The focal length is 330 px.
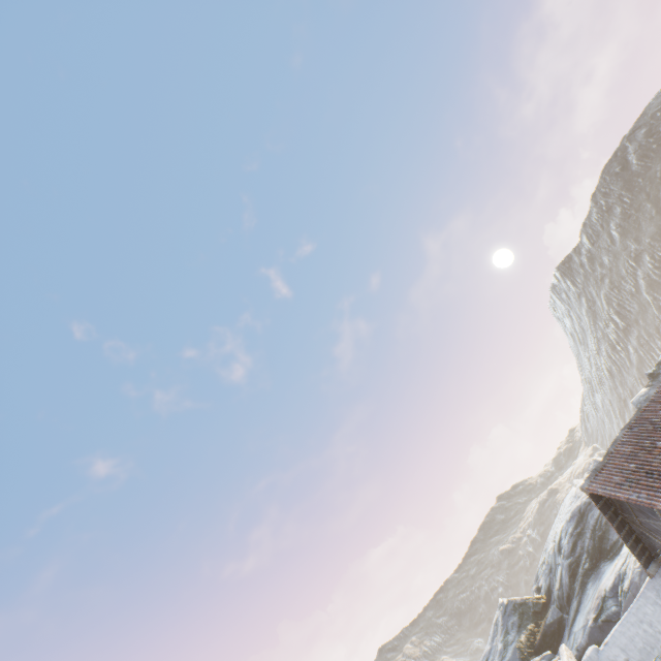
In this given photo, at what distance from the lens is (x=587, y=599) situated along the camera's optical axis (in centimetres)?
2177

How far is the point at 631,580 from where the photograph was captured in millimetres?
15656

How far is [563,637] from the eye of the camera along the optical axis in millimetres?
22516

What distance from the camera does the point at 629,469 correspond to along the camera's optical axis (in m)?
12.4

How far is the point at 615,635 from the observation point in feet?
41.3

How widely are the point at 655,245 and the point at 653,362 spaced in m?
27.1

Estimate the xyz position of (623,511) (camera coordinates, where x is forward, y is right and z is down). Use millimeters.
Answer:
(12961, 11483, 7108)

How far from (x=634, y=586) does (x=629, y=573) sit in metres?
1.56

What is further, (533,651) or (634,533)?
(533,651)

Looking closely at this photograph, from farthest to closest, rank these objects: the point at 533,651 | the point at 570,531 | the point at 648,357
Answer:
1. the point at 648,357
2. the point at 570,531
3. the point at 533,651

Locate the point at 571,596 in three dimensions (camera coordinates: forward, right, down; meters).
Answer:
(23.53, 17.17, 18.94)

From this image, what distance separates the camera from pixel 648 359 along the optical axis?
7912 cm

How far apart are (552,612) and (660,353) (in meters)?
80.1

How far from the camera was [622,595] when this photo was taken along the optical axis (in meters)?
17.3

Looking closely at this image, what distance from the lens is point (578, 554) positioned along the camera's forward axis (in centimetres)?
2445

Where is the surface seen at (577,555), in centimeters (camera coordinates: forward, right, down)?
(2445, 1830, 1662)

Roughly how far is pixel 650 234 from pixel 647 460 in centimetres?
9546

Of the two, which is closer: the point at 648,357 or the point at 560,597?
the point at 560,597

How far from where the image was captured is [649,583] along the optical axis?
1309 cm

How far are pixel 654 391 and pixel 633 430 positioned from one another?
2.60m

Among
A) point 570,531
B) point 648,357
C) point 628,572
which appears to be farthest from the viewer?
point 648,357

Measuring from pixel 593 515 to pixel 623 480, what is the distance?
18.0 meters

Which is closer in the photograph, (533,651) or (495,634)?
(533,651)
